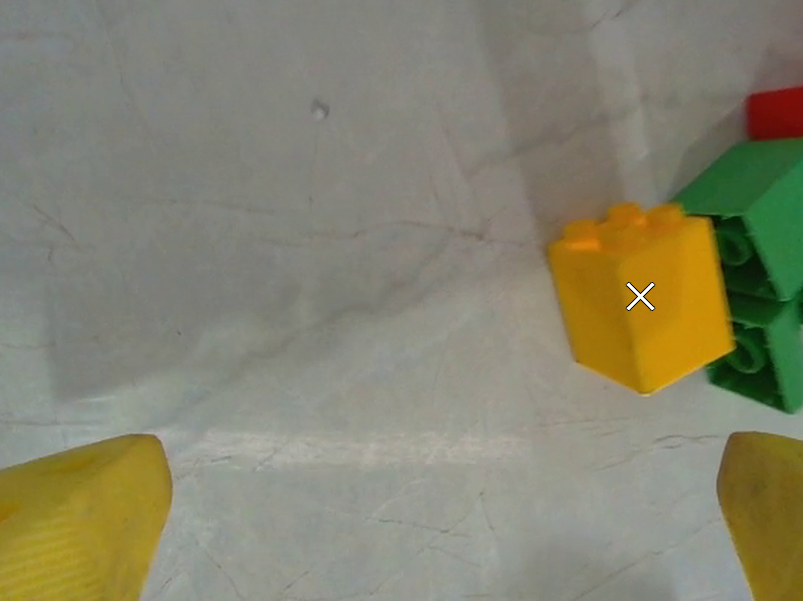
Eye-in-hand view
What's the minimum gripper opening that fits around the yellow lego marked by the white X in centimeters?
4.3 cm.
